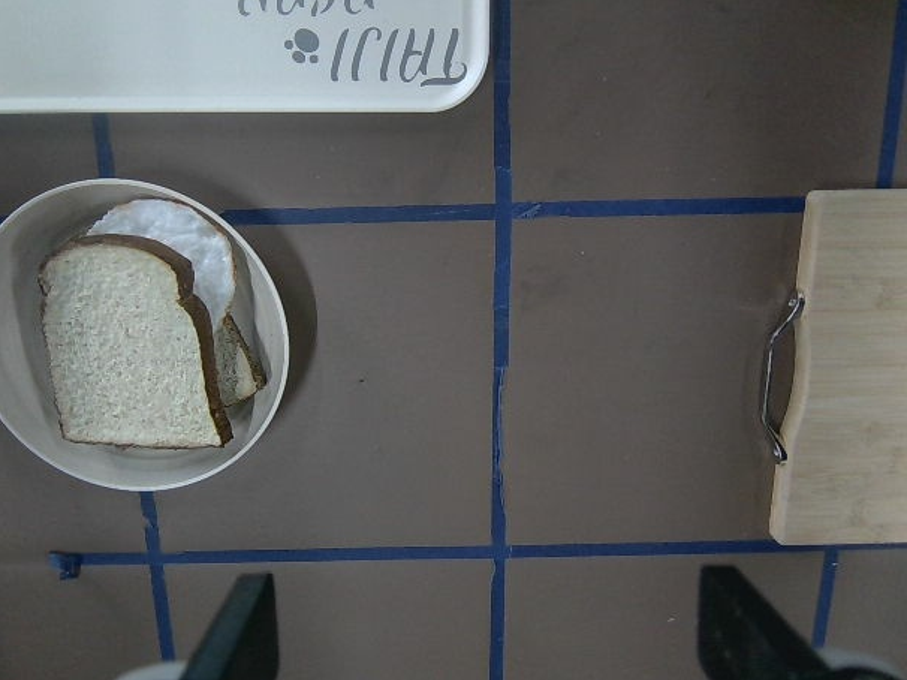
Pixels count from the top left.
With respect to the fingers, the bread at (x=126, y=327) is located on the left.
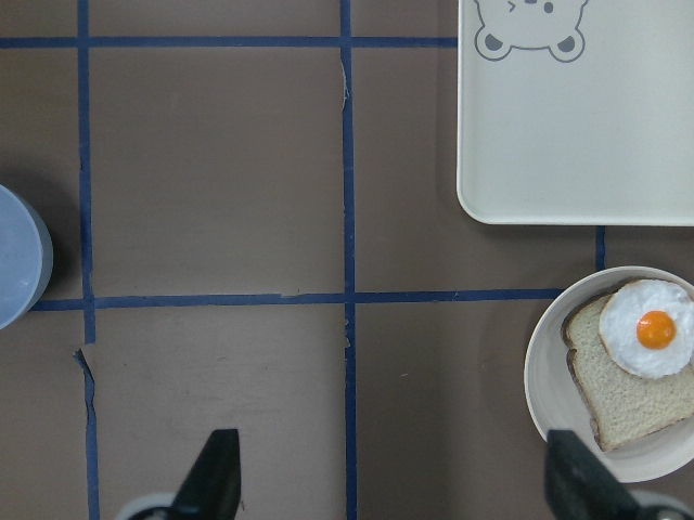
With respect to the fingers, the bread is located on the right.
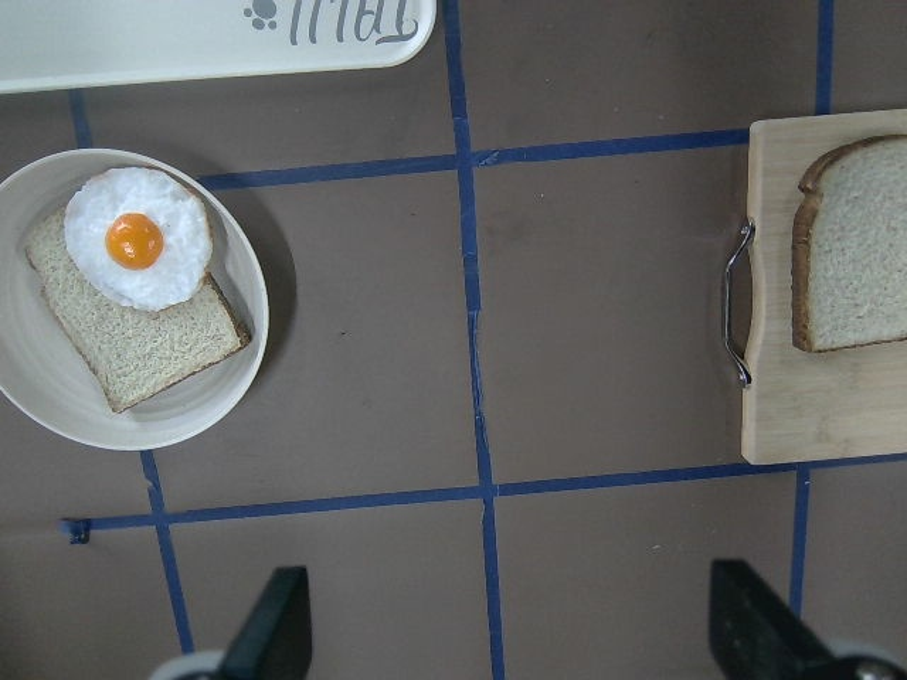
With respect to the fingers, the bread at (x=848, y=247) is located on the right.
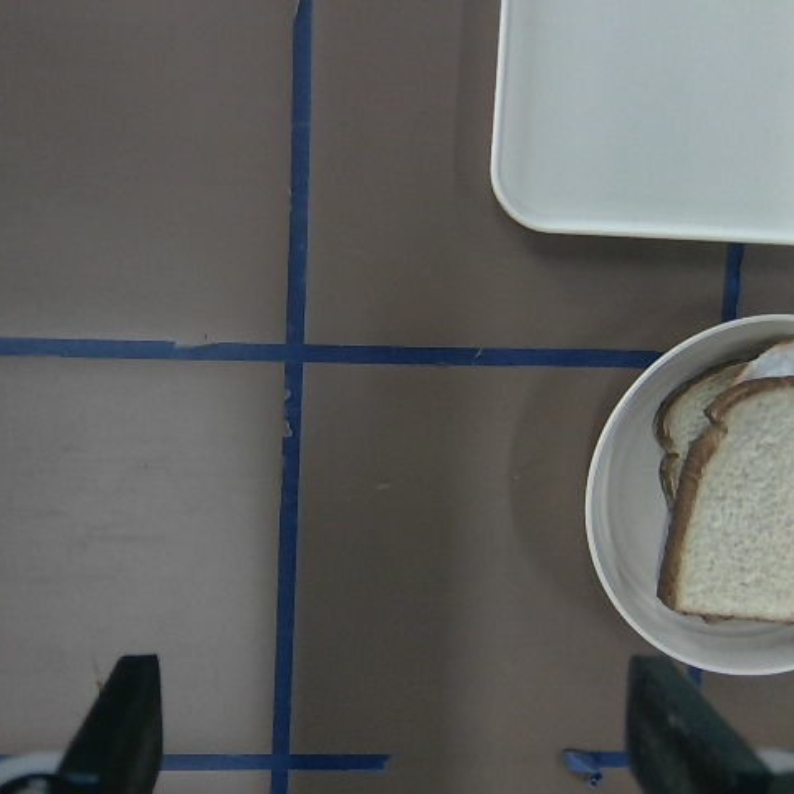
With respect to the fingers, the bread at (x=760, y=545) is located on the right.
